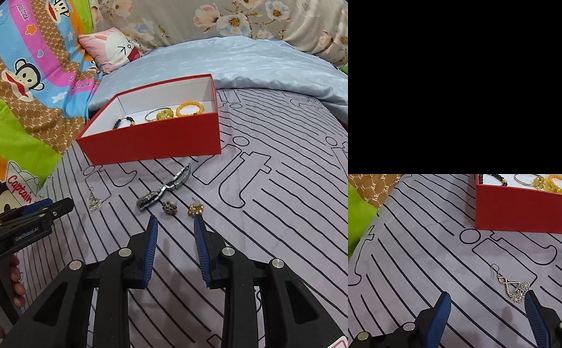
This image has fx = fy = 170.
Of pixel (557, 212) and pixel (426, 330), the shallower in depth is pixel (426, 330).
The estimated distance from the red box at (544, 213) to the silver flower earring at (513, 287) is 9cm.
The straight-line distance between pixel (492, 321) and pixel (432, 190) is 22cm.
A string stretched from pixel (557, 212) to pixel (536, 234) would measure 4cm.
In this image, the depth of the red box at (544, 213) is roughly 17cm.
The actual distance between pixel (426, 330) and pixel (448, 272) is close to 10cm.
